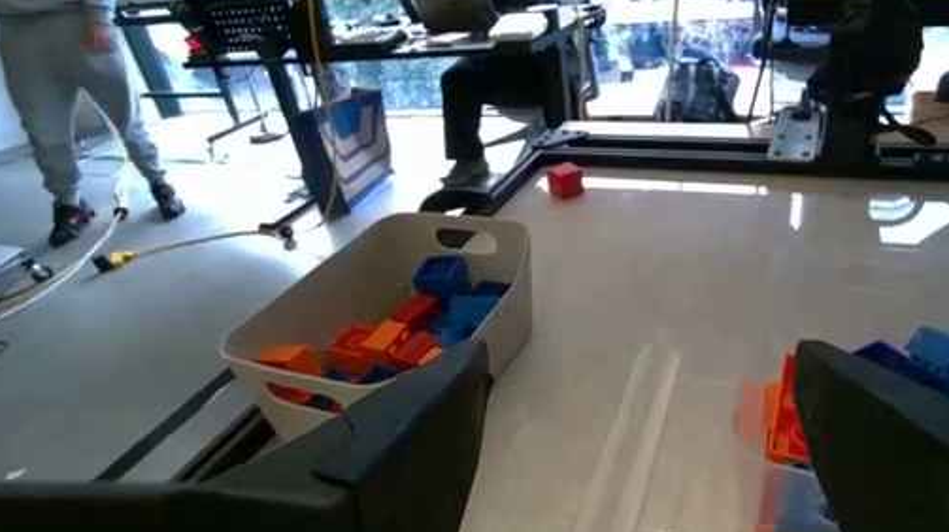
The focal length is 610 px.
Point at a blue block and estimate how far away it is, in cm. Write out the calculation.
Location: (442, 276)
Endpoints: (414, 283), (466, 276)
Size in the image = √((466 - 414)² + (283 - 276)²) = 52 px
Real size ≈ 4.2 cm
Distance from the camera = focal length · real size / size in the image = 610 · 4.2 / 52 = 49.3 cm
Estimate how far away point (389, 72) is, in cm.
347.3
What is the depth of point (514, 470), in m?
0.37
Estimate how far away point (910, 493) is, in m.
0.07
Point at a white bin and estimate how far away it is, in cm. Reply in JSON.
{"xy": [349, 291], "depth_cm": 46.9}
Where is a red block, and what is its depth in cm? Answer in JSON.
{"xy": [565, 174], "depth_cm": 68.4}
